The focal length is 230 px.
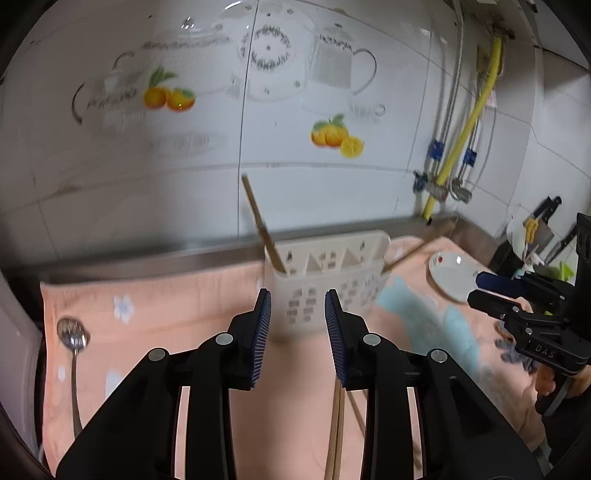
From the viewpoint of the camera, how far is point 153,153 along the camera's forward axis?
22.3 cm

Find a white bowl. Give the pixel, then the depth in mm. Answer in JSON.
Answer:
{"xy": [450, 273], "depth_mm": 491}

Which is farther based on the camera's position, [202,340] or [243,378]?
[202,340]

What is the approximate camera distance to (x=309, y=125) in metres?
0.289

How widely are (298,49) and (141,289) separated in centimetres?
39.6

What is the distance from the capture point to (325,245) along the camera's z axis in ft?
1.044

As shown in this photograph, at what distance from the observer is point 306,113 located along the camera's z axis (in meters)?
0.277

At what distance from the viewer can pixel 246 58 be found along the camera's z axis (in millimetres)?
204

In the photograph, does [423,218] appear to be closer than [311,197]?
No

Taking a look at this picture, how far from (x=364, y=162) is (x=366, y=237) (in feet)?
0.427

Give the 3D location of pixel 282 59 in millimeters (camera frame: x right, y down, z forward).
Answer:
(-19, -225, 220)

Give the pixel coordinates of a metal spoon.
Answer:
[74,339]

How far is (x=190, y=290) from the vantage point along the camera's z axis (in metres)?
0.301

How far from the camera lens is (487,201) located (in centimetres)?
48.8

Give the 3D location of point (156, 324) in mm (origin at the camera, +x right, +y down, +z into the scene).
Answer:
(-219, 132, 285)

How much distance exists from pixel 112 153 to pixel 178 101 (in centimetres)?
10.4

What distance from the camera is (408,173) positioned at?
419 mm

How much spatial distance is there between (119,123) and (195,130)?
10.1 cm

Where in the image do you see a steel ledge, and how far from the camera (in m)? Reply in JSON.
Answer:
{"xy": [147, 258], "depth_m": 0.266}

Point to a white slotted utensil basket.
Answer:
[332,284]

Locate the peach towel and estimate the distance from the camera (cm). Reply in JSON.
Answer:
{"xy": [166, 314], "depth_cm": 29.1}
